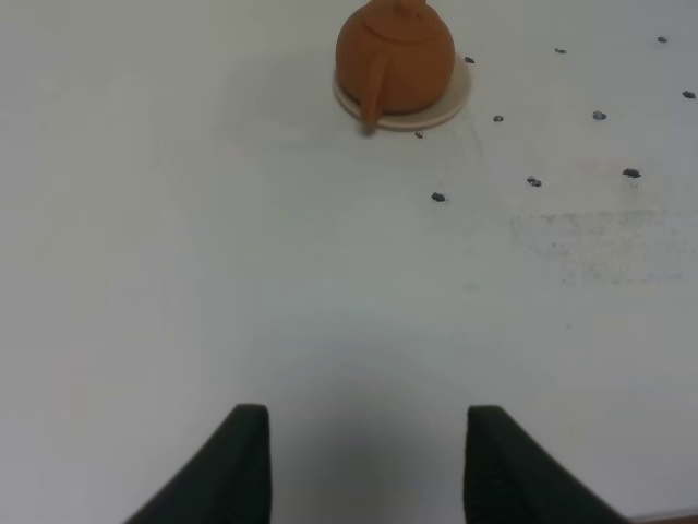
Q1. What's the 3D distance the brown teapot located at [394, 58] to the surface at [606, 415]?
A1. 0.254 m.

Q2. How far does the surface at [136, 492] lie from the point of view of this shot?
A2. 0.304 m.

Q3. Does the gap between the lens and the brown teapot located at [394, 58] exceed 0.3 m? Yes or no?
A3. Yes.

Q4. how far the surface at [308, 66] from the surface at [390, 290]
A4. 0.235 m.

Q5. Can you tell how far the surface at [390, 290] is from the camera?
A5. 0.377 m.

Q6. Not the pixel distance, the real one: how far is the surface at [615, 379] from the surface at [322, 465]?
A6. 0.154 m.

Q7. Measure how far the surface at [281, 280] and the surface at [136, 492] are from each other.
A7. 0.135 m.

